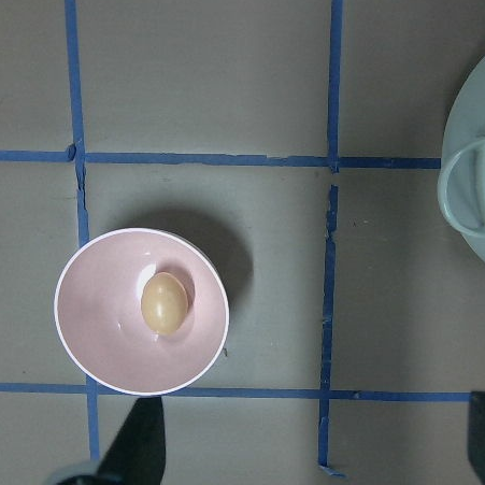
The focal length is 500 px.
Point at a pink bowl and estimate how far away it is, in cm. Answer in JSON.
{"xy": [107, 339], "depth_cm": 46.8}
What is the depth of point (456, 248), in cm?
48.3
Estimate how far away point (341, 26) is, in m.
0.447
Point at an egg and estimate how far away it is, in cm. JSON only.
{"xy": [165, 297], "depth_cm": 45.5}
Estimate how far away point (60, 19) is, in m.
0.448
